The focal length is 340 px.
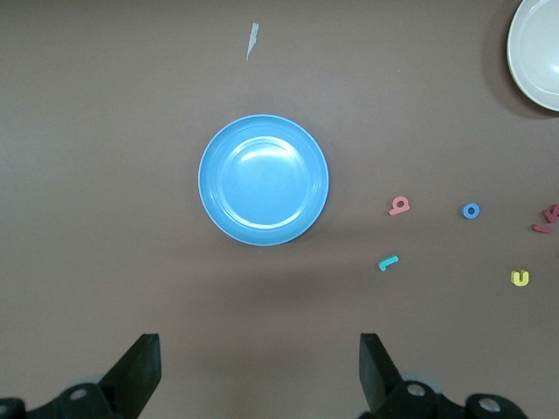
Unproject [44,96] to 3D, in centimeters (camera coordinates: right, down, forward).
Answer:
(-37.4, -18.4, 52.8)

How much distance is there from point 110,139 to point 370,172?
1.359ft

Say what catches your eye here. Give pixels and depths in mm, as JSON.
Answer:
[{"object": "blue plate", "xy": [263, 178], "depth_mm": 530}]

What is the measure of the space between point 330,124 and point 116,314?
1.569 feet

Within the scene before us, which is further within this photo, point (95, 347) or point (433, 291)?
point (95, 347)

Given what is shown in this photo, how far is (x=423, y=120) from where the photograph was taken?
51.3 cm

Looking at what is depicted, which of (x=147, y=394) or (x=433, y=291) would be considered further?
(x=433, y=291)

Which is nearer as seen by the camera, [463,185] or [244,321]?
[463,185]

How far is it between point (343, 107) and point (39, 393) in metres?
0.725

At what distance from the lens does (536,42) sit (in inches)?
19.02

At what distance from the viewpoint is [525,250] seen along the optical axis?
0.537 m

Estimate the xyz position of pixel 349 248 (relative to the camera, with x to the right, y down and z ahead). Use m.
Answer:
(0.109, 0.056, 0.546)

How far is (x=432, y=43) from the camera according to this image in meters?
0.497

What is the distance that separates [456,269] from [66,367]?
69.2 centimetres

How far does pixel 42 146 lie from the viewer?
0.540 m

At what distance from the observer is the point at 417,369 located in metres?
0.574

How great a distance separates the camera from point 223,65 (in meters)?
0.512

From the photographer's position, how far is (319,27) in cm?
49.9
